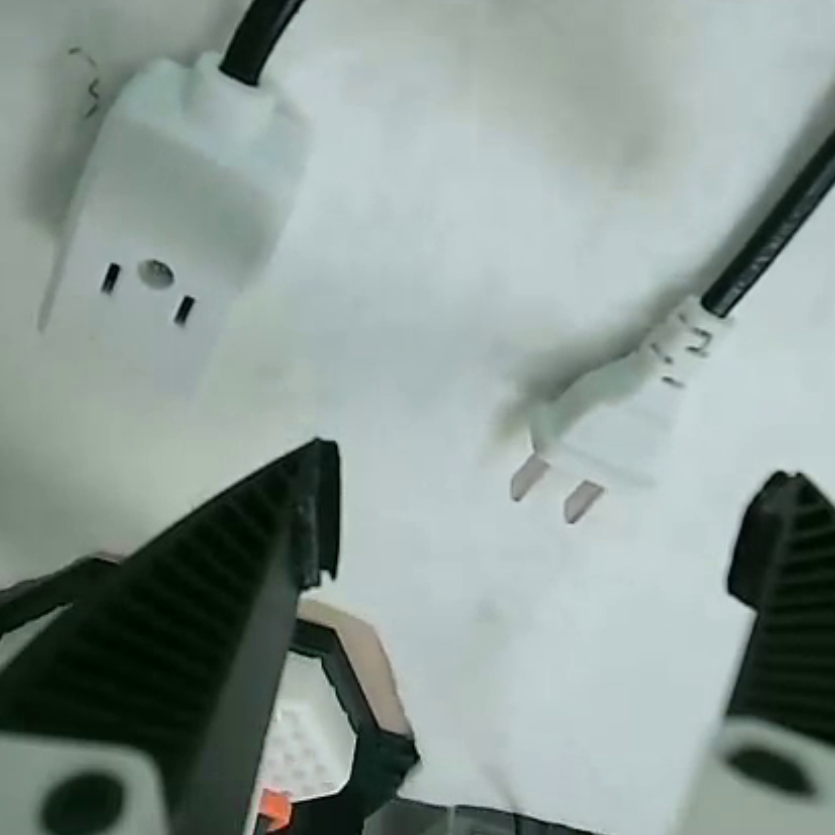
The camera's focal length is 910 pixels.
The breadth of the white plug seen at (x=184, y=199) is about 1 inch.
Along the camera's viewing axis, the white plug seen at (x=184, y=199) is 5 inches out.
